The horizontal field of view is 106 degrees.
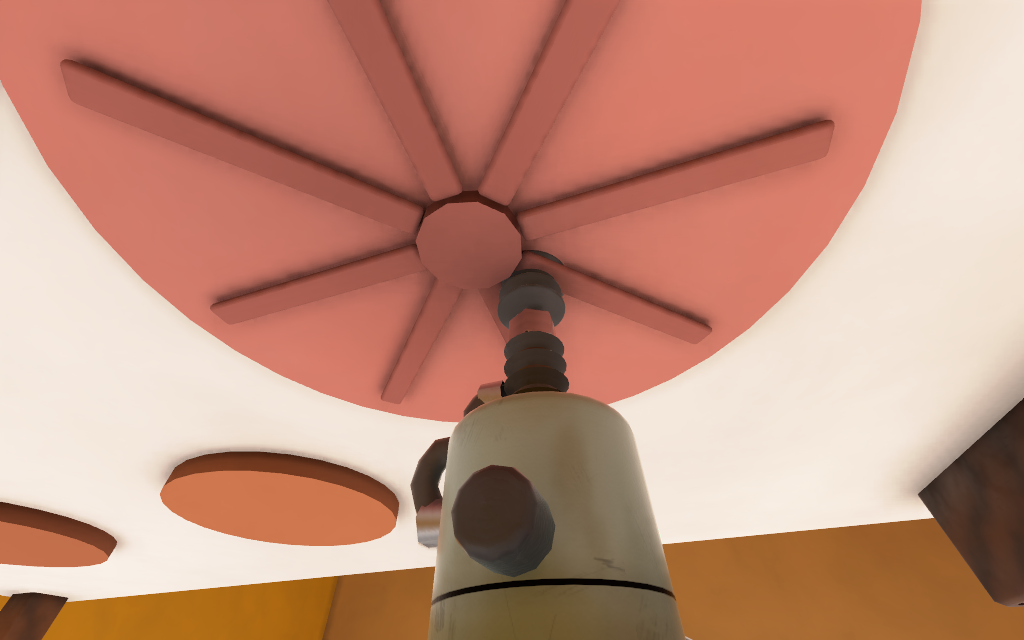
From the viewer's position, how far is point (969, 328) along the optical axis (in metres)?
0.164

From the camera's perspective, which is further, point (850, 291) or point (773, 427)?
point (773, 427)

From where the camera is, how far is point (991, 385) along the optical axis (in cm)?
19.4

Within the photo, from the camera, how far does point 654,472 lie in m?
0.265

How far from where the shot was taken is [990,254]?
137 millimetres

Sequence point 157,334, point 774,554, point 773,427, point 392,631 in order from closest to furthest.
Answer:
point 157,334 → point 773,427 → point 774,554 → point 392,631

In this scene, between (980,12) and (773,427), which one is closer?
(980,12)

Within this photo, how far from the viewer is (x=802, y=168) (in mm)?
98

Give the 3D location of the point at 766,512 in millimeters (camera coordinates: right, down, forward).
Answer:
(212, 160, 324)

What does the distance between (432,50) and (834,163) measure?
100mm

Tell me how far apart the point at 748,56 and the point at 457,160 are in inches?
2.61

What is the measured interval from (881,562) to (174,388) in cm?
257.3

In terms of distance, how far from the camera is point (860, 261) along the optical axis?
0.138 meters

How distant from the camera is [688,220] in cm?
10.9

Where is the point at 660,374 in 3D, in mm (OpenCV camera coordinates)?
(61, 22, 160)

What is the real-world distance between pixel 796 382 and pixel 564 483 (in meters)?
0.186

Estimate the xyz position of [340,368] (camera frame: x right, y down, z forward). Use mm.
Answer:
(-68, 19, 155)

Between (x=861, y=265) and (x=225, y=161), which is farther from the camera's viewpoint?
(x=861, y=265)

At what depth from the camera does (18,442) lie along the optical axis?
0.227 m

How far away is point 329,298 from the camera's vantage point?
12.8 centimetres

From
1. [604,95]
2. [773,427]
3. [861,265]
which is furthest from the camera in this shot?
[773,427]

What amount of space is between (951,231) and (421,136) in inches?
6.79

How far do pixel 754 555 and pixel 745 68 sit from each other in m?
2.417
